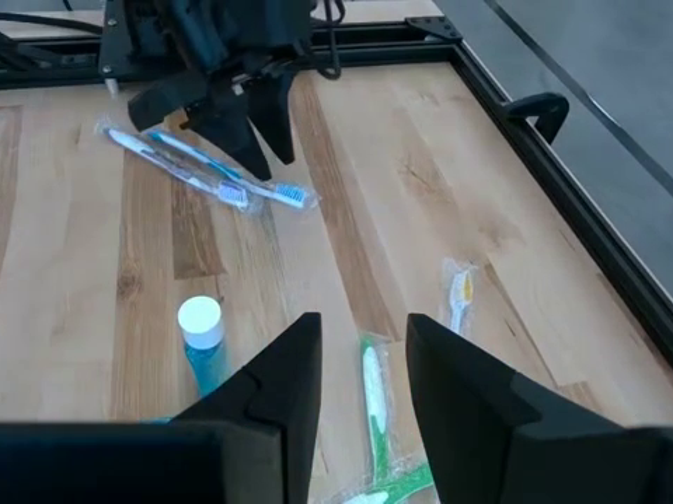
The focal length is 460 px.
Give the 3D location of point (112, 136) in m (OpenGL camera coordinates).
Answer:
(-0.224, 0.116, -0.446)

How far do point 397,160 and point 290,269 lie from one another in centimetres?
17.6

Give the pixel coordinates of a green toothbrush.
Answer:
(373, 399)

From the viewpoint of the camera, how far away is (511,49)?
96.94 inches

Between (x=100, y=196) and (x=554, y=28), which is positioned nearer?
(x=100, y=196)

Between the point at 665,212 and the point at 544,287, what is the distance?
177.3 cm

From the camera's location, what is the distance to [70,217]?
382 millimetres

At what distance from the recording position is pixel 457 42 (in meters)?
0.59

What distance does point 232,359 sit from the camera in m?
0.32

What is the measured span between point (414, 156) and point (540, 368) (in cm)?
24.1

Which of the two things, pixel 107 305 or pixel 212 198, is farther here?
pixel 212 198

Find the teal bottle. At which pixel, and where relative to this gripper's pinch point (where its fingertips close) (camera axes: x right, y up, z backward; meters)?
(202, 343), offset (-0.079, -0.030, -0.132)

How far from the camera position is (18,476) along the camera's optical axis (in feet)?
0.12

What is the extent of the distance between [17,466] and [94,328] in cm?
32.6

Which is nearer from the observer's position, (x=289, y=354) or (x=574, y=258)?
(x=289, y=354)

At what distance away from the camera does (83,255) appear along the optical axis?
1.179 ft

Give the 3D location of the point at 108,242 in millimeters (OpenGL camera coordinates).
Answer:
(-189, 8, -370)

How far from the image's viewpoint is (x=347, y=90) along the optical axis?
537 millimetres

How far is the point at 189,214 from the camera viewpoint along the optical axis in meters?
0.40
